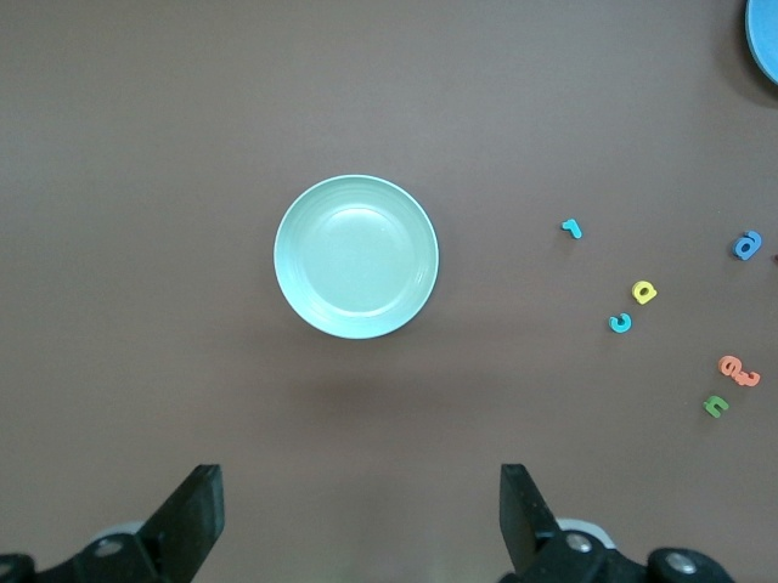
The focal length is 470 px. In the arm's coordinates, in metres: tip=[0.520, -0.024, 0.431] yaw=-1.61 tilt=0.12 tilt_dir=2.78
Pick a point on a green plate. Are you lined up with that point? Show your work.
Green plate: at (355, 255)
Where the gripper would land: (397, 277)
Offset right in the image ≈ -0.052 m
Offset up in the image ≈ 0.028 m
Image right, in the arm's axes = (cos(yaw), sin(yaw)) = (cos(-1.61), sin(-1.61)) = (-0.039, -0.999)
Image up, in the arm's axes = (-sin(yaw), cos(yaw)) = (0.999, -0.039)
Move = offset right · image right + offset up · image up = -0.052 · (-0.039, -0.999) + 0.028 · (0.999, -0.039) = (0.030, 0.051) m
Target = tip + move = (0.520, -0.024) + (0.030, 0.051) = (0.550, 0.027) m
Length of the move = √(0.030² + 0.051²) = 0.059 m
Lined up (within 0.02 m)? 0.059 ≥ 0.02, so no
